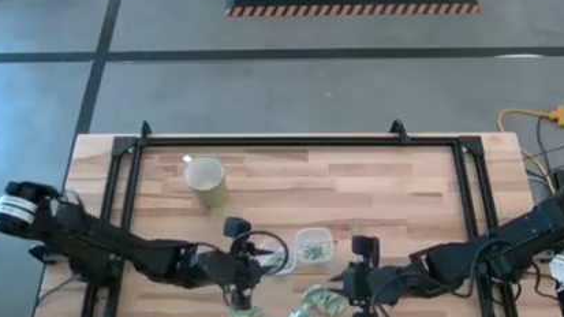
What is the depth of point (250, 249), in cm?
89.5
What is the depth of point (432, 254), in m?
0.758
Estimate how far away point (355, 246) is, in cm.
86.1
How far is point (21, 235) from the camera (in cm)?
68.2
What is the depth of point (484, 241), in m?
0.720
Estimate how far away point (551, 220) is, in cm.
66.5
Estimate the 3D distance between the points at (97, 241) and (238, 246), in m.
0.278
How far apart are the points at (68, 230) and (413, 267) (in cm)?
57.2
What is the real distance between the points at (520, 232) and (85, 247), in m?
0.800
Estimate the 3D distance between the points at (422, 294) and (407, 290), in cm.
7.5
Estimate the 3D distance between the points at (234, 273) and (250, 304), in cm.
9.0
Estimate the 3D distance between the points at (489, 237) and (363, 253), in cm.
23.2
